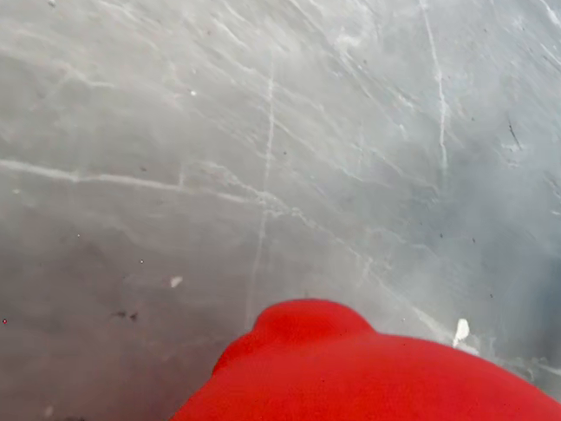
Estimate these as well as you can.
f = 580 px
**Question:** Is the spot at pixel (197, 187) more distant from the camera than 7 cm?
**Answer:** yes

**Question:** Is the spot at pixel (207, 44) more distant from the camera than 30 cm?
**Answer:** no

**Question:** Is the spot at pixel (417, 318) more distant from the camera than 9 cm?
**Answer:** yes

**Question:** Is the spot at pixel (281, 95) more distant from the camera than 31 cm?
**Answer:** no

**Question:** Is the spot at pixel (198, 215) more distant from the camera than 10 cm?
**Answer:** yes

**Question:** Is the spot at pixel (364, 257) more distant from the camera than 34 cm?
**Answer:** no

